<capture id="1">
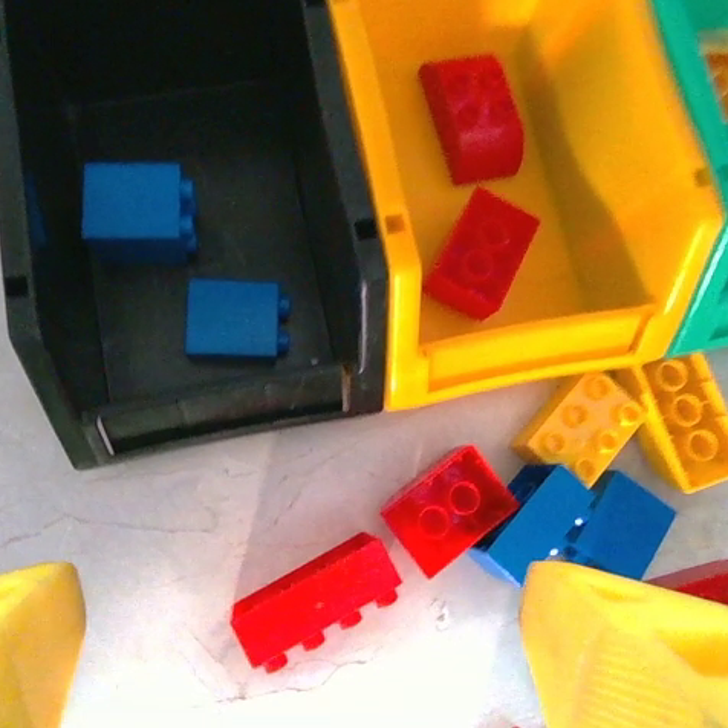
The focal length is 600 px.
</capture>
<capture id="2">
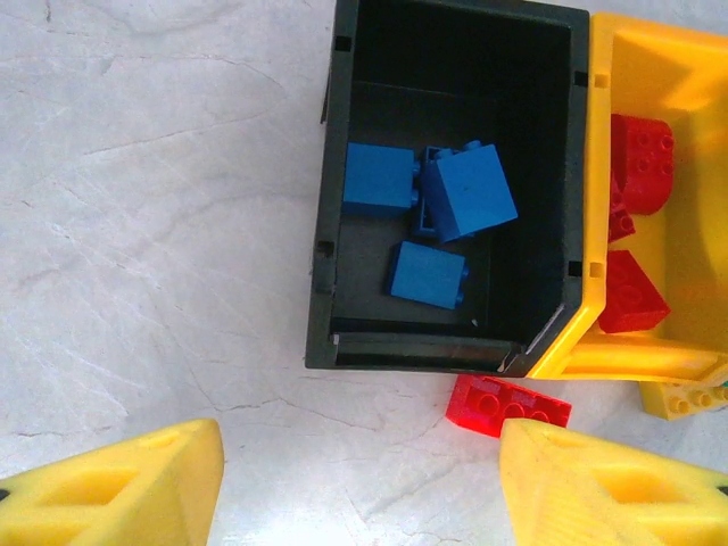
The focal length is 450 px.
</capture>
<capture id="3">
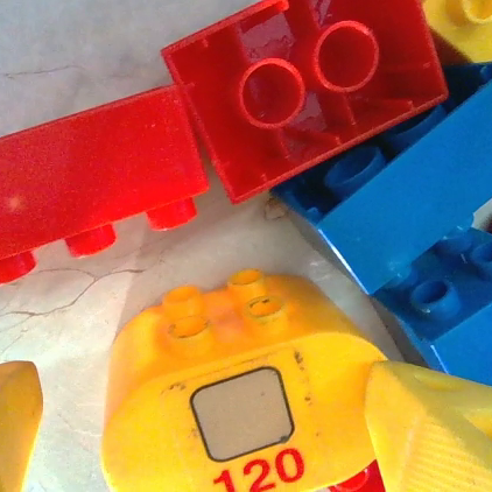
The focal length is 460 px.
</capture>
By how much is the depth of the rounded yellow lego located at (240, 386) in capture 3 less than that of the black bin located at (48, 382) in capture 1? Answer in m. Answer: 0.107
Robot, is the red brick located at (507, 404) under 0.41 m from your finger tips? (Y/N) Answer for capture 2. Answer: Y
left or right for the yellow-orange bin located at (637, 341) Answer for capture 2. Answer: right
